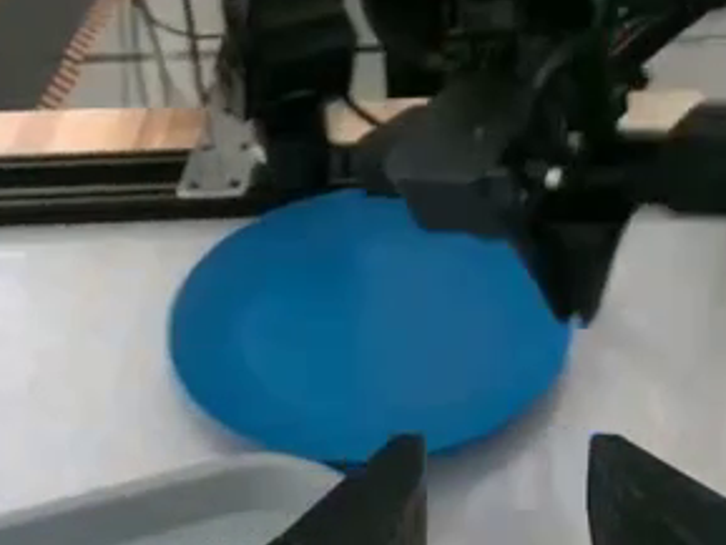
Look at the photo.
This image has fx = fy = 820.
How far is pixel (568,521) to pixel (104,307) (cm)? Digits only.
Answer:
33.9
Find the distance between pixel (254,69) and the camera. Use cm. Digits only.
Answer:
54.0
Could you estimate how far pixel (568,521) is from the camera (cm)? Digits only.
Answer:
41.2
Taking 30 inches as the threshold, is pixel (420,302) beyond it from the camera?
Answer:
no
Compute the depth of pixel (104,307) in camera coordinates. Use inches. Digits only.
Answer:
22.4
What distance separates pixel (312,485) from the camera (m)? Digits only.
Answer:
0.403
